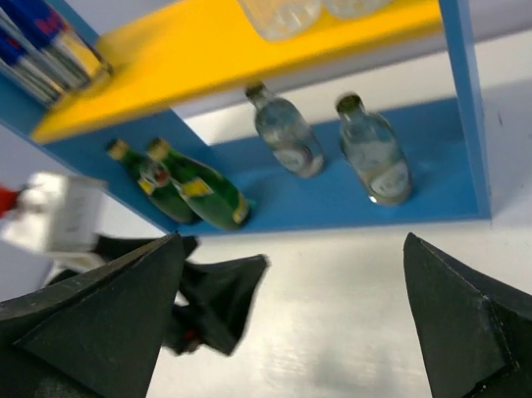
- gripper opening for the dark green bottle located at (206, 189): 5.6 centimetres
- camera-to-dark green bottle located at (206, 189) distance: 52.3 centimetres
